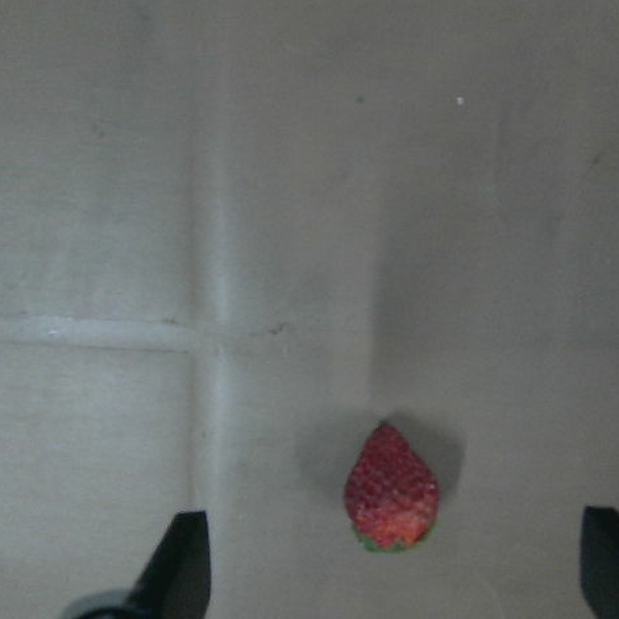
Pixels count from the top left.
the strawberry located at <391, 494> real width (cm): 2.9
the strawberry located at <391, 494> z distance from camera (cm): 19.1
